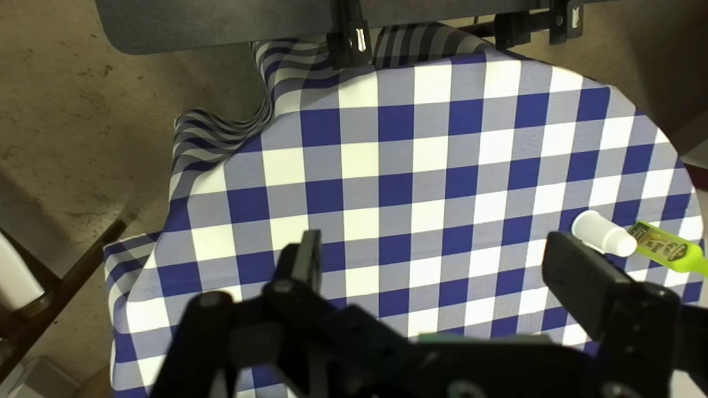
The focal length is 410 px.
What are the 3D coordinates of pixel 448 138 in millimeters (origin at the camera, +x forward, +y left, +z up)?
(491, -114, 75)

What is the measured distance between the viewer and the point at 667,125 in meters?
1.66

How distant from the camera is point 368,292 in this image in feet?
1.78

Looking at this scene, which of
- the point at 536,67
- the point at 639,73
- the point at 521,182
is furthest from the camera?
the point at 639,73

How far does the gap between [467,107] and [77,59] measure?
1181 millimetres

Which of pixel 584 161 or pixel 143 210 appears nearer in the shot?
pixel 584 161

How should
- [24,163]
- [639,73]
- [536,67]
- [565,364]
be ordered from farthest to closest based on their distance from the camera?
[639,73], [24,163], [536,67], [565,364]

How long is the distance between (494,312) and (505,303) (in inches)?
0.82

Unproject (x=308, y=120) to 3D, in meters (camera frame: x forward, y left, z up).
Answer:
(0.450, 0.051, 0.088)

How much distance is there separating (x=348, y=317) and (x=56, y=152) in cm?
147.3

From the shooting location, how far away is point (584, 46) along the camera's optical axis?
1454mm

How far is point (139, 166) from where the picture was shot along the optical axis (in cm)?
130.7

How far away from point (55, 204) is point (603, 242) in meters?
1.50

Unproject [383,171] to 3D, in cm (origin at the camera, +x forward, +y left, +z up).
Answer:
(48.9, -3.5, 3.4)

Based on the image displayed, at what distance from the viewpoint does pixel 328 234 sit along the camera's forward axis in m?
0.50

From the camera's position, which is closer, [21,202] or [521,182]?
[521,182]

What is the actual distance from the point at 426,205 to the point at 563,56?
1.25 m

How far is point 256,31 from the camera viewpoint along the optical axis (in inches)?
16.07

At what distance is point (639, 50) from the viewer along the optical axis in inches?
59.25

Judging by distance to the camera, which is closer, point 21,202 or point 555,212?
point 555,212

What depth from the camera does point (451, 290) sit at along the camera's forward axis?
568 mm

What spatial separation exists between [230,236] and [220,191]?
5.7 cm

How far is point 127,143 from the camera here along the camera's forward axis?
127.3 centimetres
